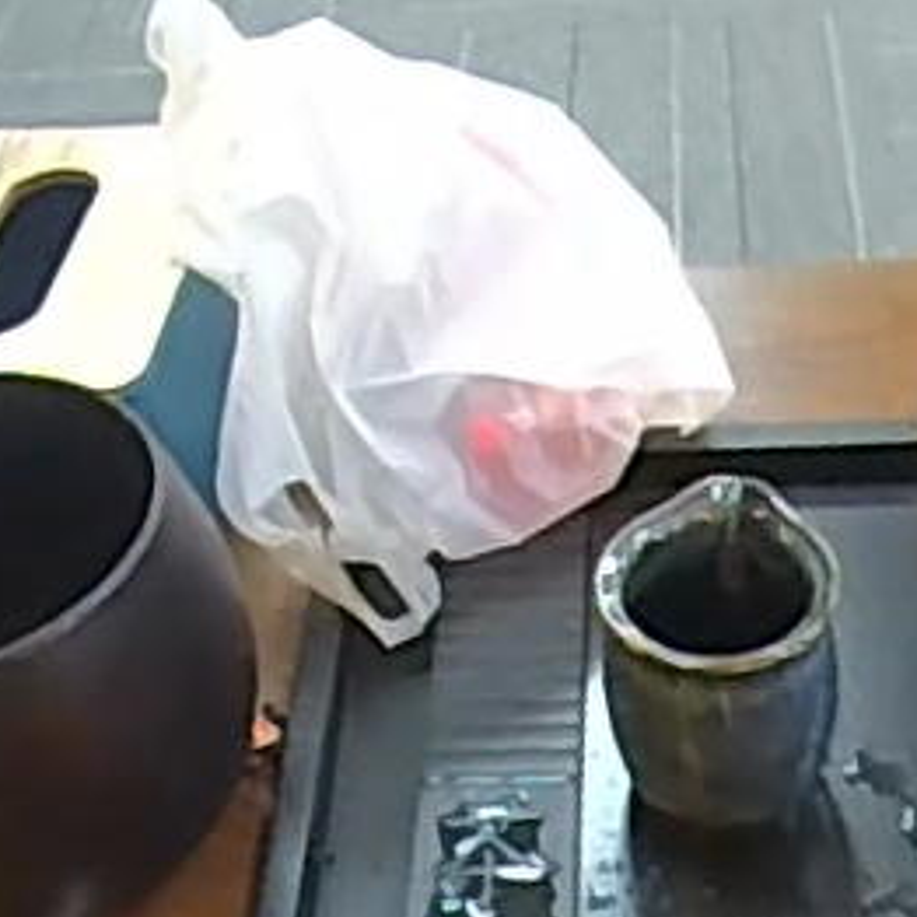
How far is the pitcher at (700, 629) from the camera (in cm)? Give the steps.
Opposite edges: (713, 473), (713, 827)
Real size ≈ 10.2 cm
Size in the image = 827 - 473 = 354 px
Focal length ≈ 1960 px
Distance from the camera = focal length · real size / size in the image = 1960 · 10.2 / 354 = 56.5 cm
